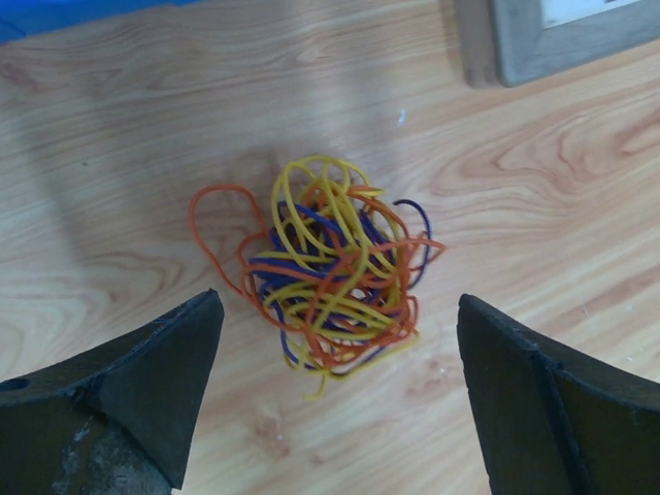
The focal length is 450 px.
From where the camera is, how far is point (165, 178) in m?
0.17

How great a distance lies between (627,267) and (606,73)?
119mm

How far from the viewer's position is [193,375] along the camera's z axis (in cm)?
12.4

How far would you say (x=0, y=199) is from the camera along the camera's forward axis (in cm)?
15.3

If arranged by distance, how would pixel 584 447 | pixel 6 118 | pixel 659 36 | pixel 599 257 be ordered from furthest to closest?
pixel 599 257
pixel 659 36
pixel 6 118
pixel 584 447

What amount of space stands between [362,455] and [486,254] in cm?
12.6

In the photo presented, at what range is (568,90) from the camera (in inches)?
8.66

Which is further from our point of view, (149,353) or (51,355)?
(51,355)

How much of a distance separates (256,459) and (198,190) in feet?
0.43

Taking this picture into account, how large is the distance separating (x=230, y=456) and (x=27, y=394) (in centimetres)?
16.1

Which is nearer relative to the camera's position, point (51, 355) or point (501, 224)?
point (51, 355)

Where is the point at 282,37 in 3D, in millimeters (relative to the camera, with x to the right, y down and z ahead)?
(-18, -79, 169)

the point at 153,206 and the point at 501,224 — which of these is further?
the point at 501,224

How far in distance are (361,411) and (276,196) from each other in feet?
0.40

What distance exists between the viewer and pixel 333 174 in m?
0.19

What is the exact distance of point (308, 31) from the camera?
0.17 m

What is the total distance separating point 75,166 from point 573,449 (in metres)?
0.17

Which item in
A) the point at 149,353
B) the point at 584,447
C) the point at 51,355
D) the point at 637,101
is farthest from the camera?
the point at 637,101

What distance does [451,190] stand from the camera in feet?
0.70

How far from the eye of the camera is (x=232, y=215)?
18.1cm

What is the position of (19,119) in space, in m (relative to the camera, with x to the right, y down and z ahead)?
(-0.103, -0.043, 0.149)

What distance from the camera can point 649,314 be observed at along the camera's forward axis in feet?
0.95

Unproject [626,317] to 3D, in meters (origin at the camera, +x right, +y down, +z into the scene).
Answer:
(0.193, 0.045, 0.283)
